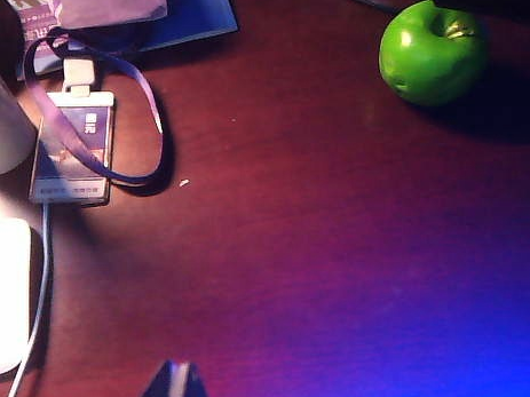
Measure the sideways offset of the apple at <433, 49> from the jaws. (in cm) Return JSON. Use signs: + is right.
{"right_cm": 15.7}
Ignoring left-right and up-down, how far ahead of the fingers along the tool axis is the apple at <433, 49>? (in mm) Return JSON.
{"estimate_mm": 314}
